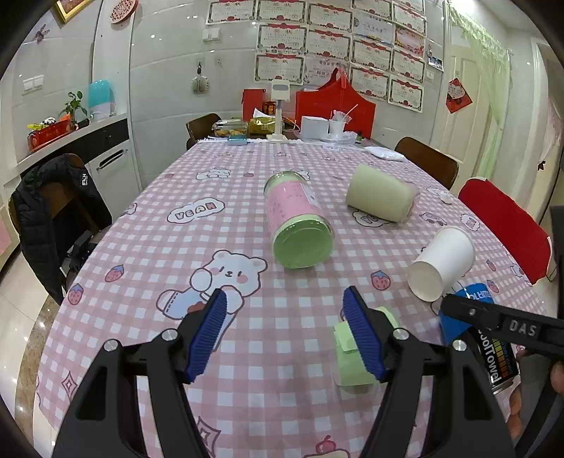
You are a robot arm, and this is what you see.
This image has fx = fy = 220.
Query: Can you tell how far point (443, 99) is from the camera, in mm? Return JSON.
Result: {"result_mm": 1018}
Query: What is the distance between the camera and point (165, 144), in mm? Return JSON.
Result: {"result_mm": 1177}
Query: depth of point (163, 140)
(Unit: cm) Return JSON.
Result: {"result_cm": 116.0}
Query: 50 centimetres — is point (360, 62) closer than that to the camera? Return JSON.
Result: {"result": false}
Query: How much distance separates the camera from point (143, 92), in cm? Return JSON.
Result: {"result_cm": 93.6}
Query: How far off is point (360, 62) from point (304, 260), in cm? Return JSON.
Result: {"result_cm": 133.7}
